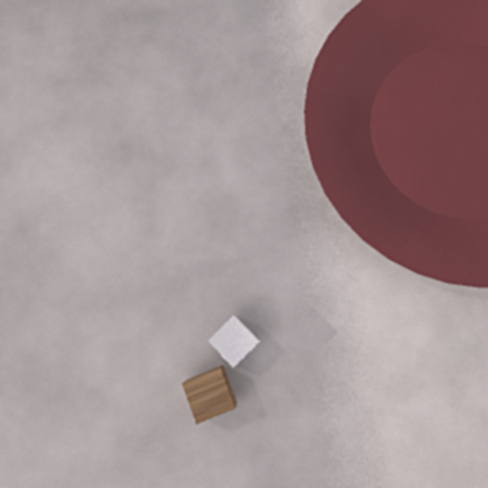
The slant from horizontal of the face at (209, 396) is 0°.
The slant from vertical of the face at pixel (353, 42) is 69°.
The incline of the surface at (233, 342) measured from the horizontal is 0°.
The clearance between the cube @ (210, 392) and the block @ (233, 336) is 0.5 centimetres.
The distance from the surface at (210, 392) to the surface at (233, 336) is 3.6 centimetres.
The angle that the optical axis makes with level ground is 80°.
